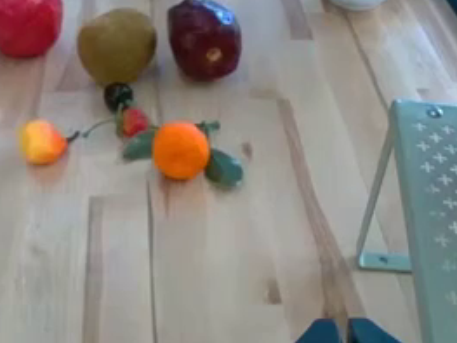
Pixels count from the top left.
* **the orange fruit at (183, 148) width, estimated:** 42 millimeters
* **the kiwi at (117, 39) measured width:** 66 millimeters
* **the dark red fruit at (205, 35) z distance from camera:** 486 millimeters
